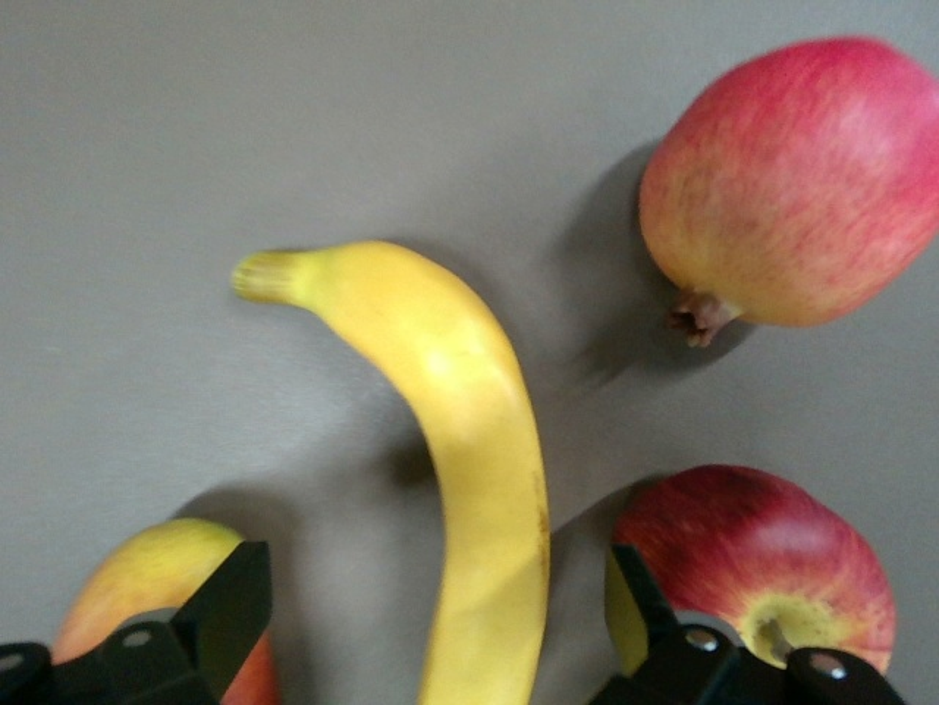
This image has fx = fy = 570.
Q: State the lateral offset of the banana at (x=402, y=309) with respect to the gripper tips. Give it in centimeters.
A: That's 1 cm to the left.
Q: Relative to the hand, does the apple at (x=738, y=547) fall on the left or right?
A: Looks like right.
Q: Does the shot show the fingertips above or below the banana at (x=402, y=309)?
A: The fingertips appear below the banana at (x=402, y=309) in the shot.
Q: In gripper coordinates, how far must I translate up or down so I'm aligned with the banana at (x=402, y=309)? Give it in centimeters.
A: Move 8 cm up.
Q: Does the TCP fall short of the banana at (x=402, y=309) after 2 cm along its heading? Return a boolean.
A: False
